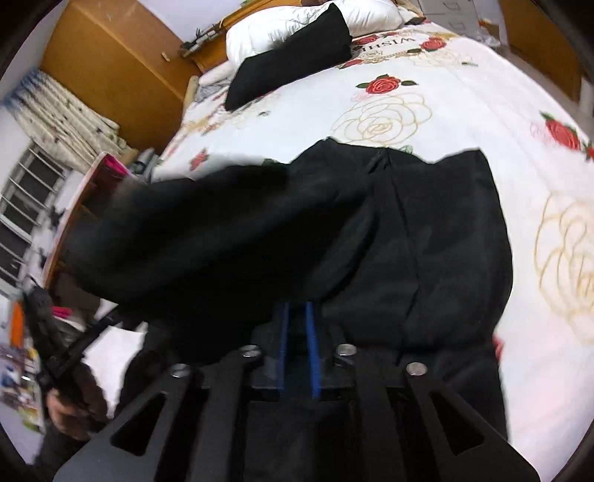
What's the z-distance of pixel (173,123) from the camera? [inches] Roughly 48.7 inches from the viewpoint.
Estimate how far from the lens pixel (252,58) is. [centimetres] I'd say 64.1 centimetres.
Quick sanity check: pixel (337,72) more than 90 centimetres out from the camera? no
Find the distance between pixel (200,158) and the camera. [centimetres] Approximately 65.2 centimetres.
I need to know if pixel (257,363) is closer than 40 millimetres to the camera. no
